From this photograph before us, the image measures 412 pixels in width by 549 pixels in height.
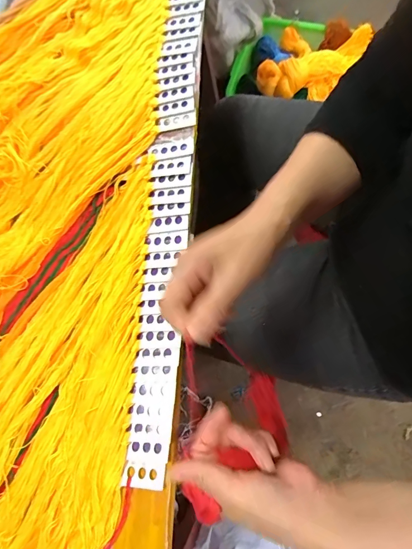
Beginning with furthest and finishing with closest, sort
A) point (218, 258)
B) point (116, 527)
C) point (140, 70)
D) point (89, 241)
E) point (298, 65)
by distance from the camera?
point (298, 65) → point (140, 70) → point (89, 241) → point (116, 527) → point (218, 258)

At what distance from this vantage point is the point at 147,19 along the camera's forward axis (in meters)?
0.55

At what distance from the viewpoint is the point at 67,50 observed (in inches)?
21.46

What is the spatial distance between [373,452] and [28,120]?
1.05 m

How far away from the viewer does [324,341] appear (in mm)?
476

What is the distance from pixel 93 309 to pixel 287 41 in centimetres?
114.4

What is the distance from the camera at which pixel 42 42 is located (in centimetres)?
54.4

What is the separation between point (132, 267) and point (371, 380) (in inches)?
13.66

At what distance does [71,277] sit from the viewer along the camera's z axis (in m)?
0.45

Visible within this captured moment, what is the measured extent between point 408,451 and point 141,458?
0.83m

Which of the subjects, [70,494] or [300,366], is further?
[300,366]

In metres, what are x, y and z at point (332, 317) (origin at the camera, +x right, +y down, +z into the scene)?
(0.173, 0.060, 0.480)

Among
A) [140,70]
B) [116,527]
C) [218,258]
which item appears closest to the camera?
[218,258]

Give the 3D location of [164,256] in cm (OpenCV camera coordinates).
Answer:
(-5.2, -2.1, 45.1)

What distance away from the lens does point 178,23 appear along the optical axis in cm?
54.7

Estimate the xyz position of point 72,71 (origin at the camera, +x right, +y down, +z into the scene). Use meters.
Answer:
(-0.188, -0.286, 0.538)

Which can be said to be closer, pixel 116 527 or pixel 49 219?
pixel 116 527

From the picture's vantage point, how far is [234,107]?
66.9 cm

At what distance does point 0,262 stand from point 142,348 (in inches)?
8.16

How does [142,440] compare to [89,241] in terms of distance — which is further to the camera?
[89,241]

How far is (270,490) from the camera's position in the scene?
0.867 feet

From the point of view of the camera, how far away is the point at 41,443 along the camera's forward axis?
398 millimetres

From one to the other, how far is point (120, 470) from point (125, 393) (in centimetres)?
8.5
